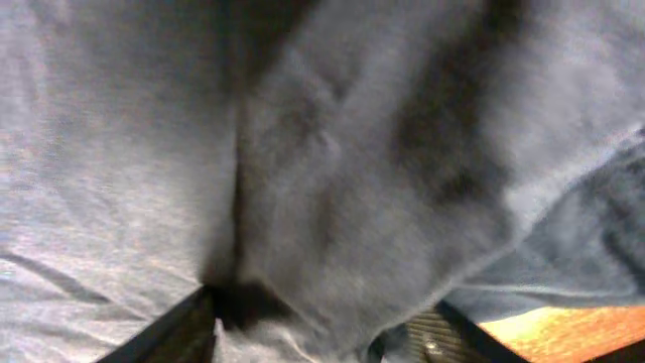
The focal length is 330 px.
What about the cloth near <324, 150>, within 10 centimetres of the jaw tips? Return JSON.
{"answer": true}

